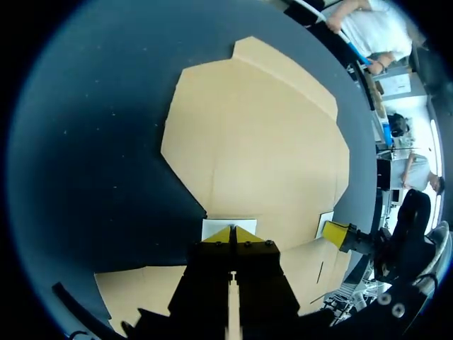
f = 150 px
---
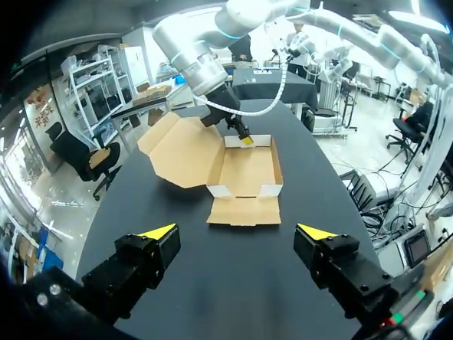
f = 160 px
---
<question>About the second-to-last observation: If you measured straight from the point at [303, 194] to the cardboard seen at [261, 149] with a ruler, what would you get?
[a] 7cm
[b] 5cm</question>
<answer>a</answer>
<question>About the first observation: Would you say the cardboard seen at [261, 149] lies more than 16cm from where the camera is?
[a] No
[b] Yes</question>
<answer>a</answer>
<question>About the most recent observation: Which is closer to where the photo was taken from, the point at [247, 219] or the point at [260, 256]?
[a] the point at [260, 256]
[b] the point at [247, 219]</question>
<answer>a</answer>
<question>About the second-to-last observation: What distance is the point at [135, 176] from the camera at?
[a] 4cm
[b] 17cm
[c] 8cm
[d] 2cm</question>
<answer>c</answer>
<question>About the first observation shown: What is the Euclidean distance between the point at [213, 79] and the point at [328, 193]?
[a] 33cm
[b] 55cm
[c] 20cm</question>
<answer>c</answer>
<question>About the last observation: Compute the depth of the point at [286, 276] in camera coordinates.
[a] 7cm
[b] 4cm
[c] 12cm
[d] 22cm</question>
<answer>d</answer>
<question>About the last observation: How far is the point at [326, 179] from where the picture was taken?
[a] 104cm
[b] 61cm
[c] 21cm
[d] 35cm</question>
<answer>d</answer>
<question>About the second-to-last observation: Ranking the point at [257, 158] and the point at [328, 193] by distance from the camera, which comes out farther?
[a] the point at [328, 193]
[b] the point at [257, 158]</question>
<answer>a</answer>
